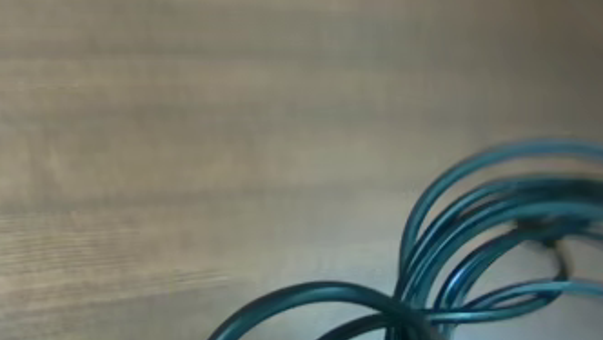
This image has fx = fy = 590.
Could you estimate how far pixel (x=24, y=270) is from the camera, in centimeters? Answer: 28.2
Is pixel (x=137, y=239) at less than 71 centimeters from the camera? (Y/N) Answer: Y
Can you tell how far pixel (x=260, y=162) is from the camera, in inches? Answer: 14.9
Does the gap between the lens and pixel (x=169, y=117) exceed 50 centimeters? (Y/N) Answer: N
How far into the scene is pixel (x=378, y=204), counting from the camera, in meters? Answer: 0.412
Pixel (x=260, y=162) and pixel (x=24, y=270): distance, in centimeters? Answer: 16.0
